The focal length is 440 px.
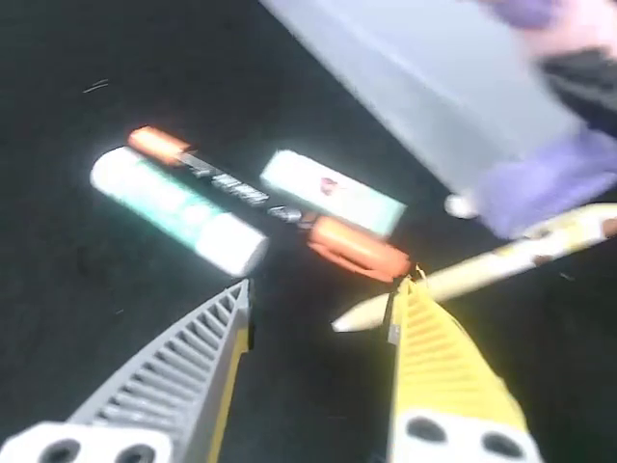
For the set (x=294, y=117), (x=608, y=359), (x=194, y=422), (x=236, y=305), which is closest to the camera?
(x=194, y=422)

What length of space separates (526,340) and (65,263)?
206 mm

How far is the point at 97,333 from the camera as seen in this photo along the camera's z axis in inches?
7.67

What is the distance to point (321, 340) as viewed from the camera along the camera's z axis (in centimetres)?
18.4

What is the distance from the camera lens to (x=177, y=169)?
20.8 centimetres

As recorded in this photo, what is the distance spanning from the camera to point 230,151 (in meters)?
0.224

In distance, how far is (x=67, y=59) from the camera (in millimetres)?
260

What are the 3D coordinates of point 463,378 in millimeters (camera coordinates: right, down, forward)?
(32, 30, 86)

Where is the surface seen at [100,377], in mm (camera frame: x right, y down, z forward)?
(-84, 64, 187)

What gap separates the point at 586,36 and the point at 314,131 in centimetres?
14.4

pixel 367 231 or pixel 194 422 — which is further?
pixel 367 231

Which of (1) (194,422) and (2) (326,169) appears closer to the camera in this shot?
(1) (194,422)

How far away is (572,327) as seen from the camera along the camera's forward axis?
177 millimetres

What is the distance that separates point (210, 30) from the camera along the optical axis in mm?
259

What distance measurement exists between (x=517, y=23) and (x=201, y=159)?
0.157 m

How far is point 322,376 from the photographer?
0.179 meters

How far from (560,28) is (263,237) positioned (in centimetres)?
12.5

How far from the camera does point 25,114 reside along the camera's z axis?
0.809 feet

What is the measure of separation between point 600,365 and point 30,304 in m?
0.244

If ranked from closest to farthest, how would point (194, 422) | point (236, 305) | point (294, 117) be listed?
point (194, 422), point (236, 305), point (294, 117)

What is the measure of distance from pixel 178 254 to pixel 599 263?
0.184m

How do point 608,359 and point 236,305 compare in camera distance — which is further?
point 608,359

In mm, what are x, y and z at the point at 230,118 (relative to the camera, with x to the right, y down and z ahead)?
(-35, -57, 233)
